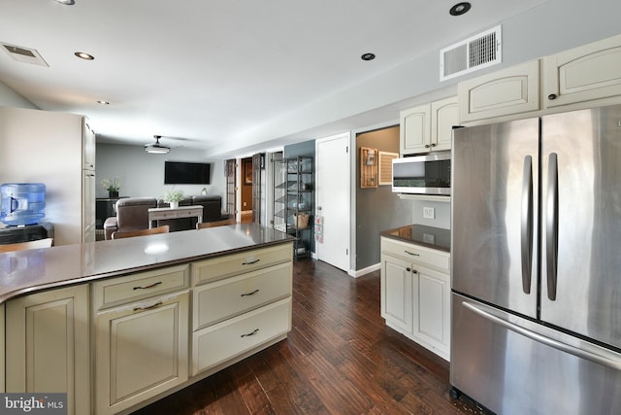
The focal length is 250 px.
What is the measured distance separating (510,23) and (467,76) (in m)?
0.36

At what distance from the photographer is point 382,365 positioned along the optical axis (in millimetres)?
1912

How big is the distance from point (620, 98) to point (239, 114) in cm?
416

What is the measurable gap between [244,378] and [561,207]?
2.12 metres

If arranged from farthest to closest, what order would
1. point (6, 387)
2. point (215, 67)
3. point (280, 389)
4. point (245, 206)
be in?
point (245, 206) → point (215, 67) → point (280, 389) → point (6, 387)

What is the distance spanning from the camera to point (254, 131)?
5223 mm

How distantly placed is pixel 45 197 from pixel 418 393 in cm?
385

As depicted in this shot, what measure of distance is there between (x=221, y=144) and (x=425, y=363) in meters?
6.97

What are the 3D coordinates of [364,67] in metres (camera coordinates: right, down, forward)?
(0.52, -1.35, 2.45)

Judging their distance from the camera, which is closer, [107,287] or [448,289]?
[107,287]

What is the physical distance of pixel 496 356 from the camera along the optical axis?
143 centimetres

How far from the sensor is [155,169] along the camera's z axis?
321 inches

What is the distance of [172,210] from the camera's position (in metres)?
4.96

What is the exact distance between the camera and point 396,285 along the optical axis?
228 centimetres

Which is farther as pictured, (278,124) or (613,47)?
(278,124)

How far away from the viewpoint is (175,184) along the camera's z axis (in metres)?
8.45

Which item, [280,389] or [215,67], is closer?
[280,389]

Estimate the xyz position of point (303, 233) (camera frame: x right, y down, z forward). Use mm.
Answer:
(-141, 508, 4906)

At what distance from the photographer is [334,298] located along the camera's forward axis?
303cm

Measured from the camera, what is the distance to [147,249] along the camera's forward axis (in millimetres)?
1706

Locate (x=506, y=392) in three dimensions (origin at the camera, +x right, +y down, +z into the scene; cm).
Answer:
(108, 101, 139)

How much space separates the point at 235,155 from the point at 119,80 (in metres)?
4.78

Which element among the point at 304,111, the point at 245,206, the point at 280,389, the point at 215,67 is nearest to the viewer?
the point at 280,389
